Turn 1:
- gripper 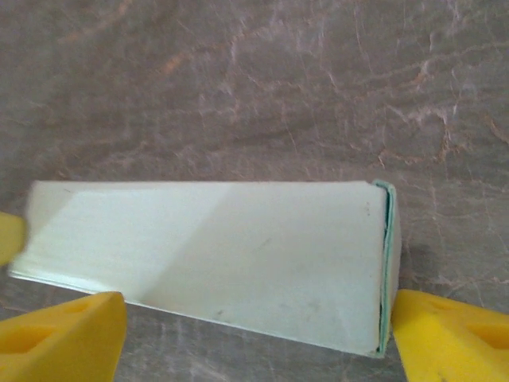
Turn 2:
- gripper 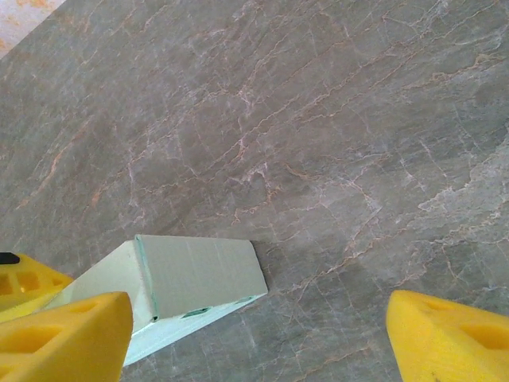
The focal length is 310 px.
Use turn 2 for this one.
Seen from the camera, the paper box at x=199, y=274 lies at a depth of 16 cm.
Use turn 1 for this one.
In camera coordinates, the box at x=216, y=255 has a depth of 9 cm.
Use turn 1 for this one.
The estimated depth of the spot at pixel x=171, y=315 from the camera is 21 cm.
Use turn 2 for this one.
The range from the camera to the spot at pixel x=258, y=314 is 22 cm.
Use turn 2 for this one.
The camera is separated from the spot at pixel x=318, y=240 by 21 cm.
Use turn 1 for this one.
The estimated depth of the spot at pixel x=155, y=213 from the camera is 10 cm.
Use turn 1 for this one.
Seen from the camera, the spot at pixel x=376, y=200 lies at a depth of 8 cm.
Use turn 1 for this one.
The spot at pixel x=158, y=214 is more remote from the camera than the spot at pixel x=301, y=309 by 2 cm.
